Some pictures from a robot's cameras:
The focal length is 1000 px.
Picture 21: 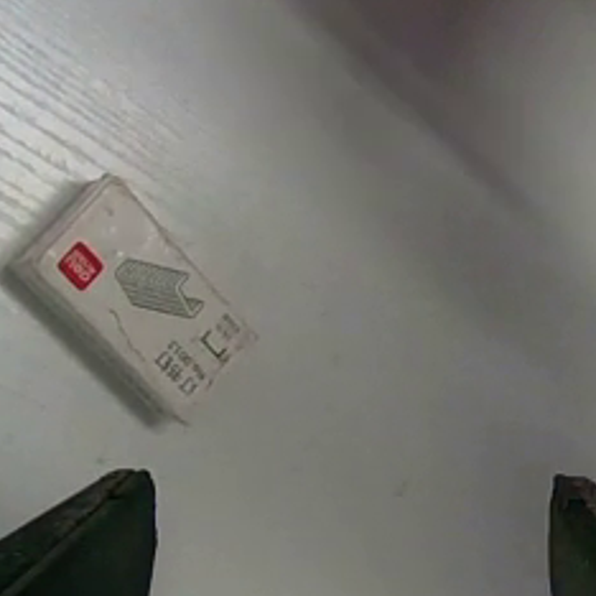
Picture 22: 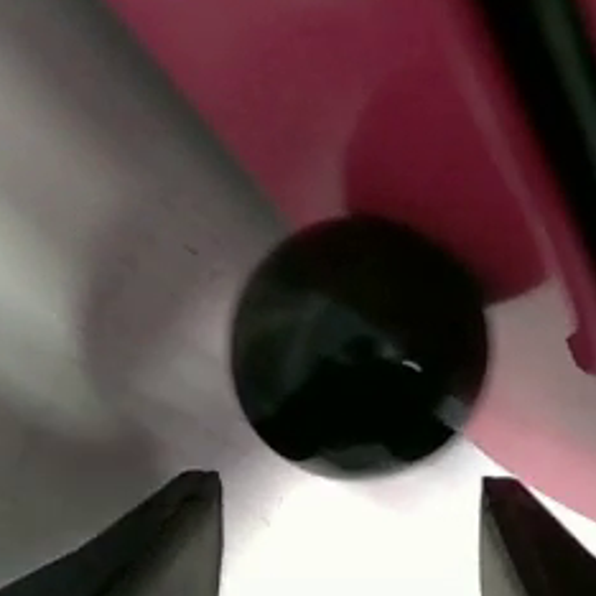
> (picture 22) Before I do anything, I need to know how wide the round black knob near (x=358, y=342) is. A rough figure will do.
Maybe 1 inch.
